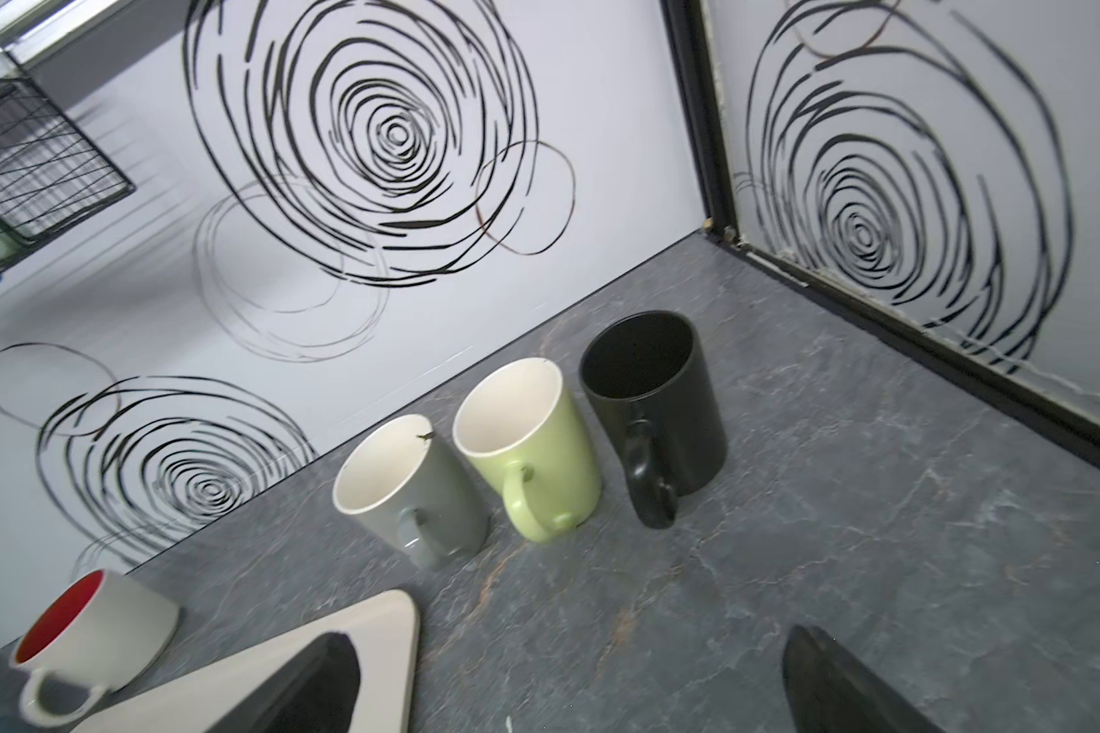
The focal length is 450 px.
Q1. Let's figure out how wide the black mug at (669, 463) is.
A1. Roughly 70 millimeters

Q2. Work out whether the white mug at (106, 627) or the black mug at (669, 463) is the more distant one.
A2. The white mug

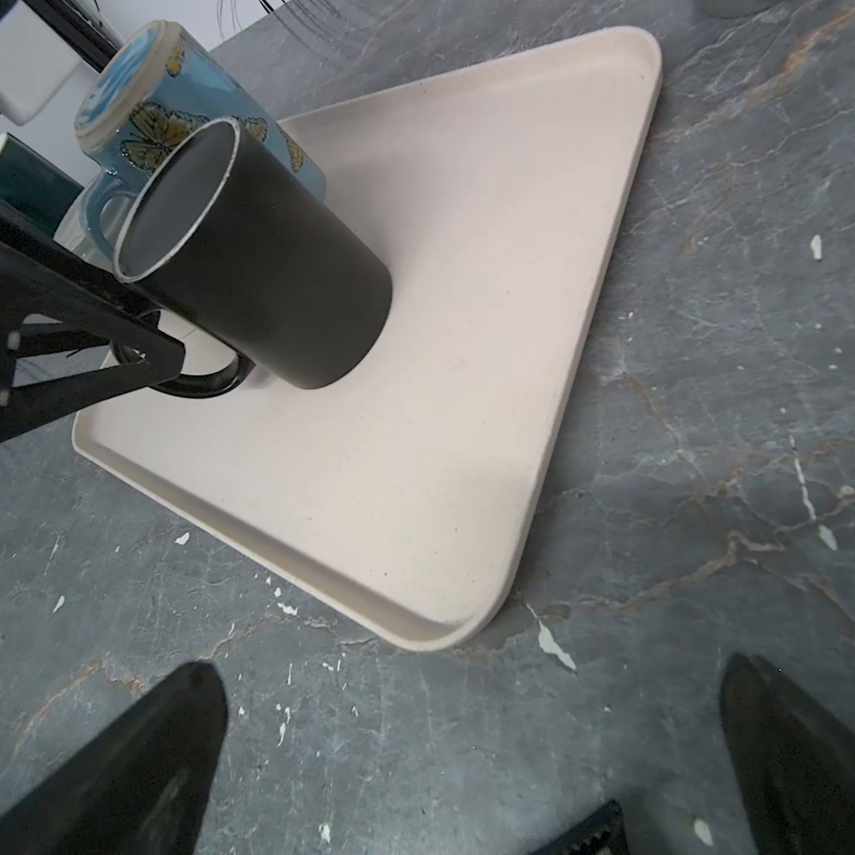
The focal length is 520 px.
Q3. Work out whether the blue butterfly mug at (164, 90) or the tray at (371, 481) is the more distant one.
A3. The blue butterfly mug

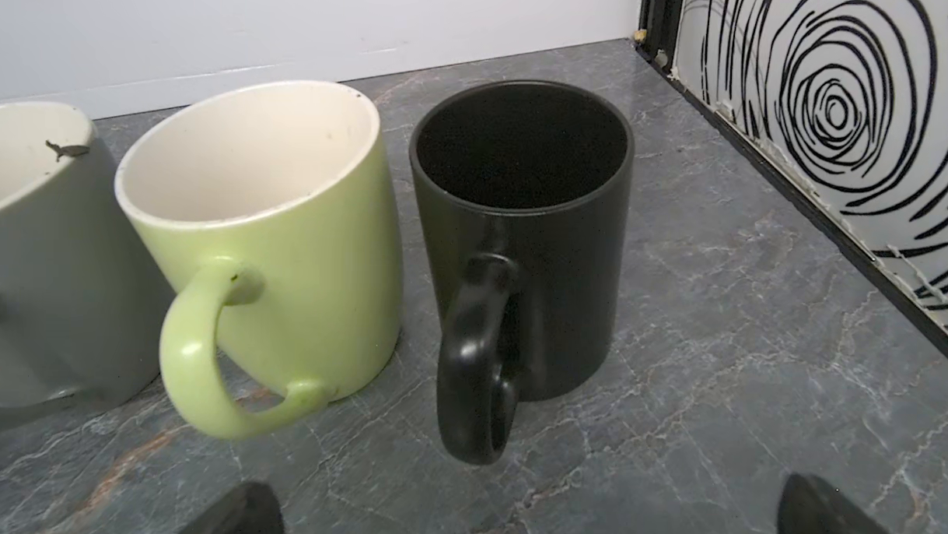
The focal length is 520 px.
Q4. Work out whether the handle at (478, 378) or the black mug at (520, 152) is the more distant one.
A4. The black mug

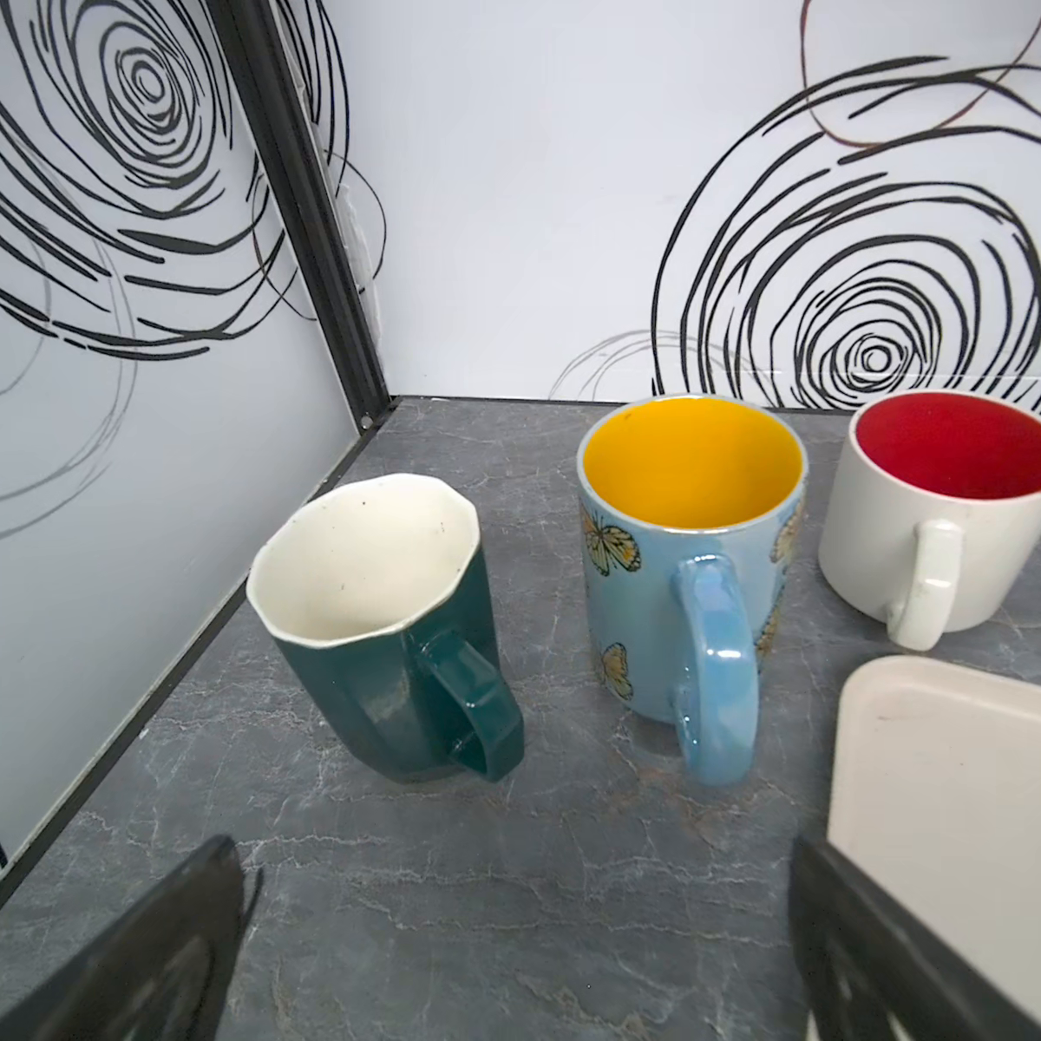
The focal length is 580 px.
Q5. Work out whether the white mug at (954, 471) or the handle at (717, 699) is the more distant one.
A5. The white mug

